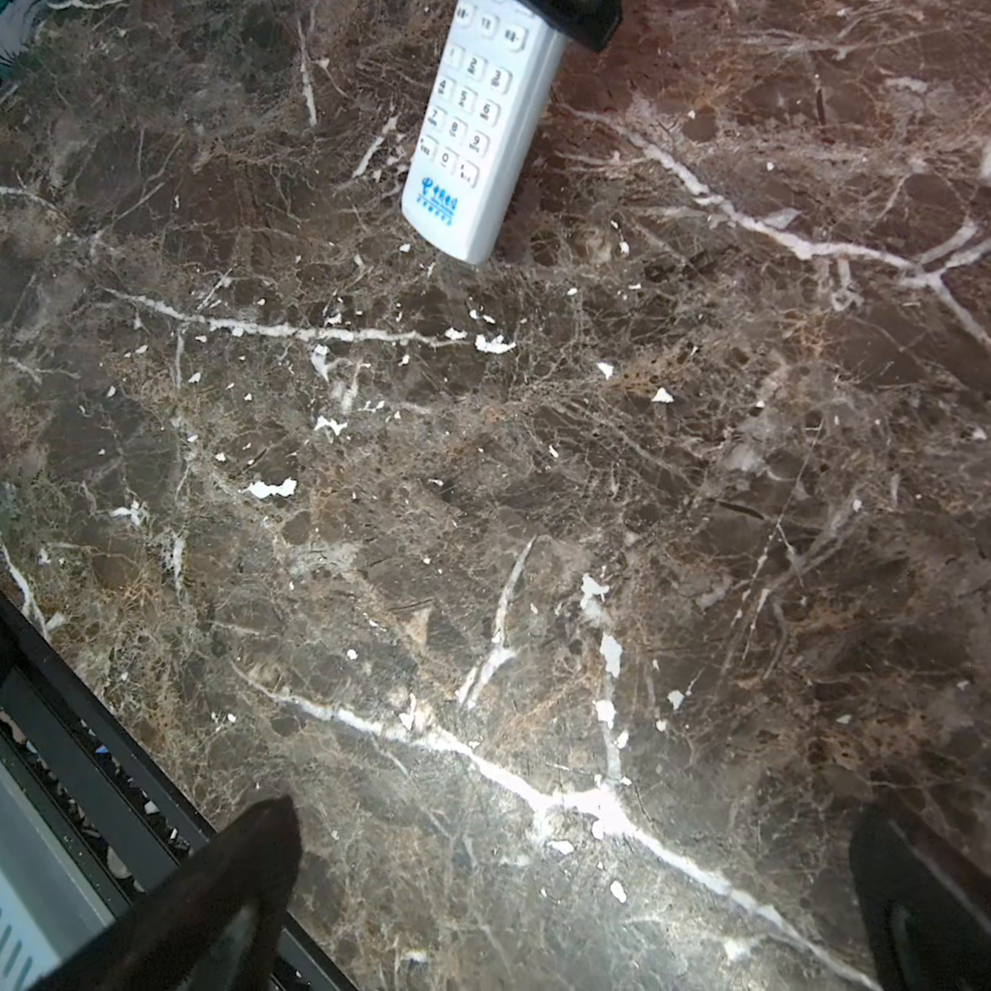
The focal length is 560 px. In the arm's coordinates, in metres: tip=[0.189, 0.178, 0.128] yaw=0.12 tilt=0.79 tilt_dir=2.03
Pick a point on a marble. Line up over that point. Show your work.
Marble: at (888, 493)
Going straight down, the gripper lands at: (670, 747)
Gap right in the picture ≈ 0.082 m
Gap up in the picture ≈ 0.081 m
Picture right, in the arm's axes = (cos(yaw), sin(yaw)) = (cos(0.12), sin(0.12)) = (0.993, 0.120)
Picture up, in the arm's axes = (-sin(yaw), cos(yaw)) = (-0.120, 0.993)
Move = gap right × picture right + gap up × picture up = 0.082 × (0.993, 0.120) + 0.081 × (-0.120, 0.993) = (0.072, 0.090) m
Target = tip + move = (0.189, 0.178) + (0.072, 0.090) = (0.261, 0.268) m
Length of the move = √(0.072² + 0.090²) = 0.115 m
Lined up to begin with (within 0.02 m)? 0.115 ≥ 0.02, so no
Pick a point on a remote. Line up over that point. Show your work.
Remote: at (503, 46)
Going straight down, the gripper lands at: (670, 747)
Gap right in the picture ≈ -0.039 m
Gap up in the picture ≈ 0.239 m
Picture right, in the arm's axes = (cos(yaw), sin(yaw)) = (cos(0.12), sin(0.12)) = (0.993, 0.120)
Picture up, in the arm's axes = (-sin(yaw), cos(yaw)) = (-0.120, 0.993)
Move = gap right × picture right + gap up × picture up = -0.039 × (0.993, 0.120) + 0.239 × (-0.120, 0.993) = (-0.067, 0.233) m
Target = tip + move = (0.189, 0.178) + (-0.067, 0.233) = (0.122, 0.411) m
Length of the move = √((-0.067)² + 0.233²) = 0.242 m
Lined up to begin with (within 0.02 m)? 0.242 ≥ 0.02, so no
